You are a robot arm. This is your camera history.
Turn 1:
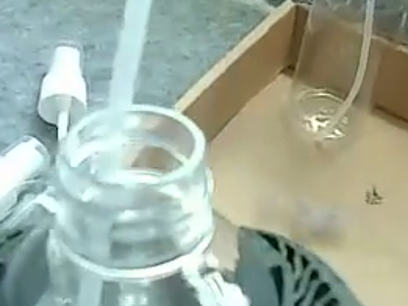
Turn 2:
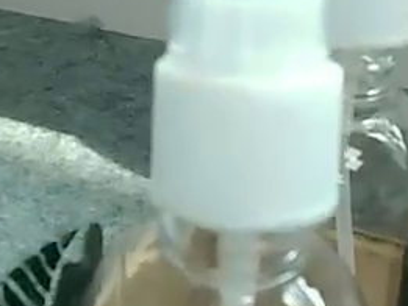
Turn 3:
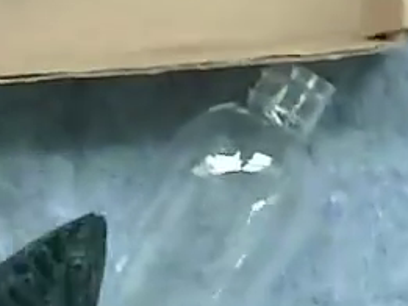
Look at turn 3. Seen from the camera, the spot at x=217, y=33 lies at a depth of 19.3 cm.
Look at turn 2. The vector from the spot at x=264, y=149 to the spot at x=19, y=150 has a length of 21.3 cm.
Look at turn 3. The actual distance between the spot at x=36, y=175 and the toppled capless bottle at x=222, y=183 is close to 5.6 cm.
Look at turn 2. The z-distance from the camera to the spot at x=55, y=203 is 25.0 cm.
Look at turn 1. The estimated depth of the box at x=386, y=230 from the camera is 31.4 cm.
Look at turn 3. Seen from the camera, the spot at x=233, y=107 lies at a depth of 19.6 cm.
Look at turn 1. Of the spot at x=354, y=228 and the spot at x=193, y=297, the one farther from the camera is the spot at x=354, y=228.
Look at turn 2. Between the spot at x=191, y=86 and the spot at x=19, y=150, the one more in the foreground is the spot at x=191, y=86.
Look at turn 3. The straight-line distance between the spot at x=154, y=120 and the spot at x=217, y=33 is 3.1 cm.
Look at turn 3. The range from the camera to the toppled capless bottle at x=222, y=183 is 19.9 cm.
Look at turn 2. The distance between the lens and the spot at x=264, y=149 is 7.7 cm.
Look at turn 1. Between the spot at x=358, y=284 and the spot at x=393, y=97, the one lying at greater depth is the spot at x=393, y=97.
